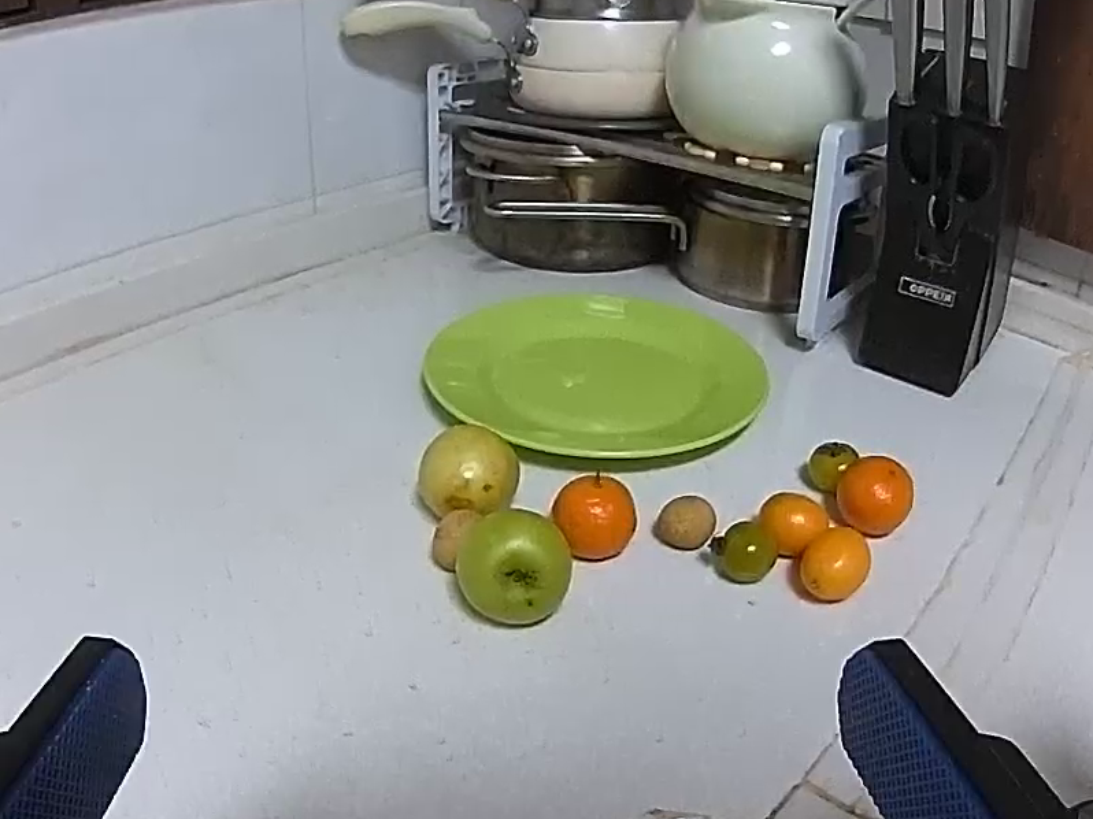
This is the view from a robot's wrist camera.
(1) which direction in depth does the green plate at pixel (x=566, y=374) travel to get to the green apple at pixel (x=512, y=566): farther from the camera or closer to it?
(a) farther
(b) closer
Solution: b
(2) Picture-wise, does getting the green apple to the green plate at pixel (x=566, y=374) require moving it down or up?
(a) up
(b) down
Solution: a
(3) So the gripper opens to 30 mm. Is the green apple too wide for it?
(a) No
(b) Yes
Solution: b
